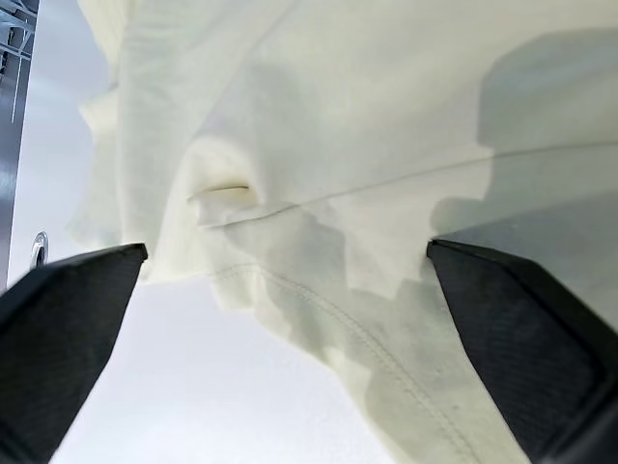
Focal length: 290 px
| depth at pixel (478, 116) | 9.6 cm |
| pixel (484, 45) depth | 9.4 cm |
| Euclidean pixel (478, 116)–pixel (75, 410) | 13.8 cm |
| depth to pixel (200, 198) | 13.8 cm |
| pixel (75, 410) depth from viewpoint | 6.7 cm |
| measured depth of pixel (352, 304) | 10.8 cm |
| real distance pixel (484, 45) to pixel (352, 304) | 9.6 cm |
